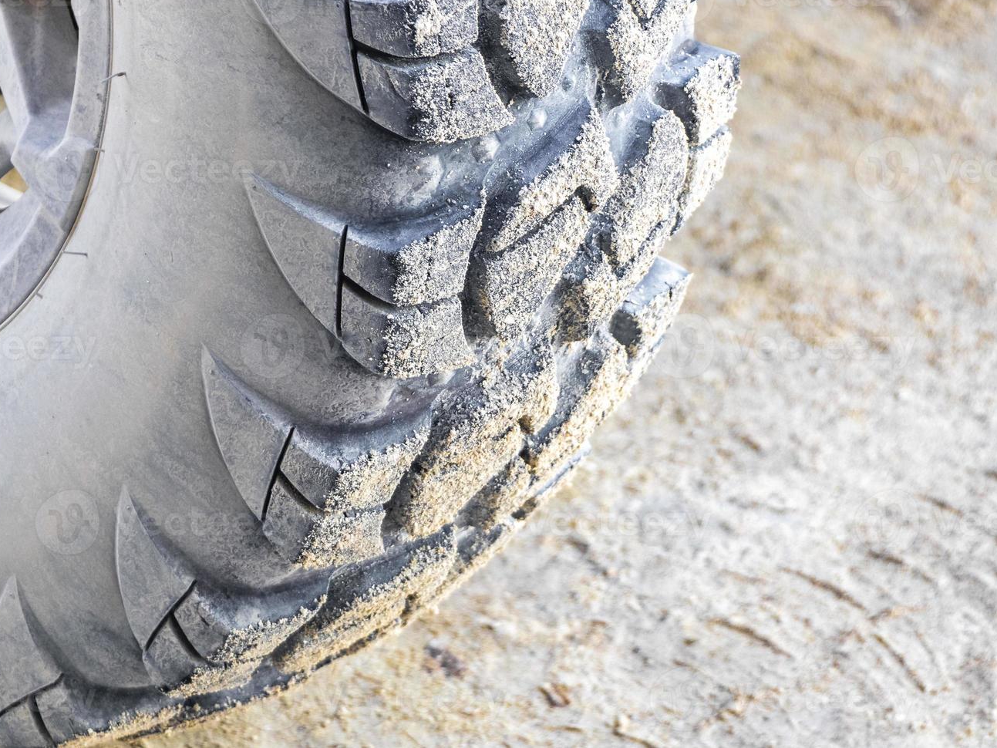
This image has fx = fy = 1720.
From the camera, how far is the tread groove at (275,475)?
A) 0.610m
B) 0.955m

B)

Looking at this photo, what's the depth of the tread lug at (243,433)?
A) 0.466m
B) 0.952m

B)

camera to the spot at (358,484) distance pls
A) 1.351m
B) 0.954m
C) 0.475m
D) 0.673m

B)

